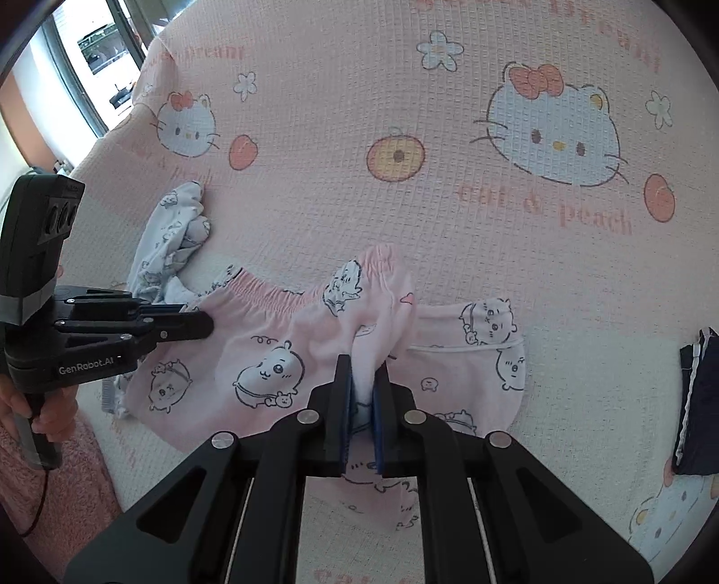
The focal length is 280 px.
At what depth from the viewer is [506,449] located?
0.198 ft

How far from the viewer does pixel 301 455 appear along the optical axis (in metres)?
0.07

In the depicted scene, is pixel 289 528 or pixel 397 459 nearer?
pixel 289 528

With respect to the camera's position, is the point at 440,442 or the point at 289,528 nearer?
the point at 289,528

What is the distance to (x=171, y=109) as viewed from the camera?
1.176 ft

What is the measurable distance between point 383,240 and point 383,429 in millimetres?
196

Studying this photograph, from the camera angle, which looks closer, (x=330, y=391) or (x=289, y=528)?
(x=289, y=528)

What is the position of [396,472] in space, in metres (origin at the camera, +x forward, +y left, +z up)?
(0.066, -0.011, -0.049)

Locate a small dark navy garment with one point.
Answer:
(701,395)

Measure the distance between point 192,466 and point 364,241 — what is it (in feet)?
0.75

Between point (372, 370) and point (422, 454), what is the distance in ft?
0.15

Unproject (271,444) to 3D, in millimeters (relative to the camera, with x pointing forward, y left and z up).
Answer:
(66, 24, -40)

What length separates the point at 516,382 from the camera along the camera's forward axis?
5.77 inches

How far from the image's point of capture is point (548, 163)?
214mm

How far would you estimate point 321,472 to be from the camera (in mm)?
65

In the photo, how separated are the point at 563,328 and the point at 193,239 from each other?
0.43 m

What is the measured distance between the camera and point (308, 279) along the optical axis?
0.25m

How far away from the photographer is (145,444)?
0.21 metres
